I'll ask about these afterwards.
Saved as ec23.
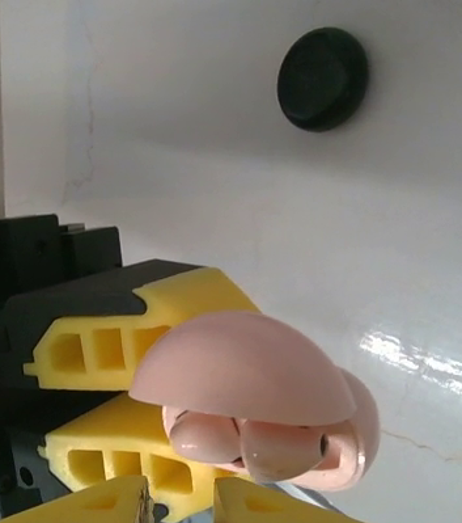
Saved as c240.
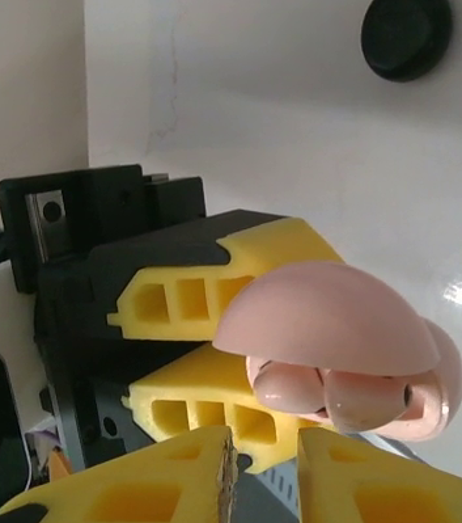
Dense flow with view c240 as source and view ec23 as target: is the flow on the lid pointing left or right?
Left.

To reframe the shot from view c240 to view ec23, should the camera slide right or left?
Right.

